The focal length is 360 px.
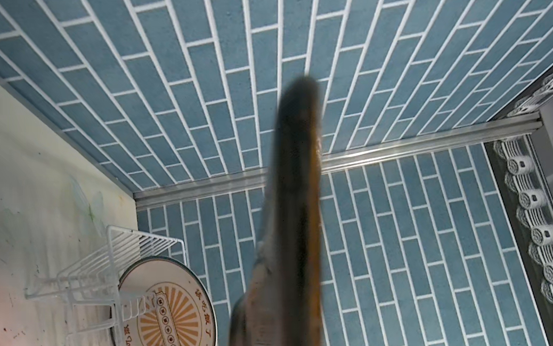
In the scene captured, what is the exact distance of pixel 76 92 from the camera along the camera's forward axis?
1.631 ft

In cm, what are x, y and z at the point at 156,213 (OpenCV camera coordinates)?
(-29.0, 9.5, 83.6)

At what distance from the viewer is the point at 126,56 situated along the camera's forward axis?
1.517 ft

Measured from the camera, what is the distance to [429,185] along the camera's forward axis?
2.854 ft

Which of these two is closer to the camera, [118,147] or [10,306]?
[10,306]

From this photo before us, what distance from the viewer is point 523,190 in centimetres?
86.2

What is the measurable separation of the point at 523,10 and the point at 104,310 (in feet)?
2.385

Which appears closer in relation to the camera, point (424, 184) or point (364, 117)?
point (364, 117)

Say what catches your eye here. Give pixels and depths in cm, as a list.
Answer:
- round plate (168, 326): 51.0 cm

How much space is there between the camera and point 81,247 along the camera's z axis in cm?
50.0

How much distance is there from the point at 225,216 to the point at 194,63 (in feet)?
1.331

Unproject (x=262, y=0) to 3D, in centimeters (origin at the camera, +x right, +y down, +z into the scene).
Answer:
(-1.9, -17.4, 44.1)

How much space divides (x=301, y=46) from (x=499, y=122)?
0.607 metres

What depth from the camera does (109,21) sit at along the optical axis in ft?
1.363

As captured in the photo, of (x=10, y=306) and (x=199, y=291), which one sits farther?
(x=199, y=291)

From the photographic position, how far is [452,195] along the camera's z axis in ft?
2.825

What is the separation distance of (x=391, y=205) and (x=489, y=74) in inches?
11.73

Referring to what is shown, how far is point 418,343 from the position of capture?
745mm
